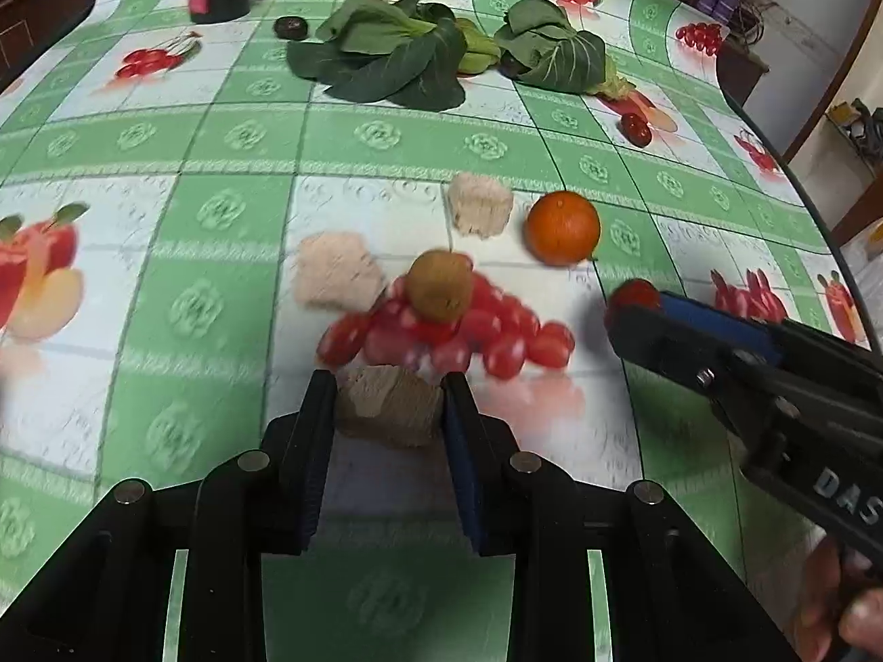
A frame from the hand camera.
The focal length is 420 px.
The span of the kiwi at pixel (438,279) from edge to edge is 23 mm.
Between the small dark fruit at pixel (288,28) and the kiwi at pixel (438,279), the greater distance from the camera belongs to the small dark fruit.
